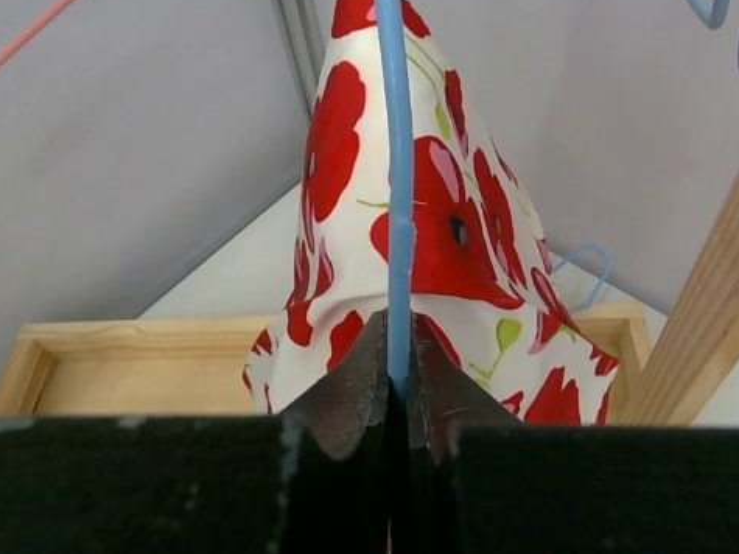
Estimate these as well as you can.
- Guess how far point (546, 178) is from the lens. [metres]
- The range from the camera to point (546, 178) is 0.553 metres.
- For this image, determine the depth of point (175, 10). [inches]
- The z-distance from the camera to point (175, 10) is 21.8 inches.
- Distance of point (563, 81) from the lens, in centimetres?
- The camera sees point (563, 81) at a depth of 46.6 centimetres.
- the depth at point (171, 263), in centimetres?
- The camera is separated from point (171, 263) by 70.5 centimetres.
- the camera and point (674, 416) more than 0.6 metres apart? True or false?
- False
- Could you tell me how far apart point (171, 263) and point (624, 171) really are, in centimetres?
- From point (171, 263) to point (624, 171) it is 49.4 centimetres.
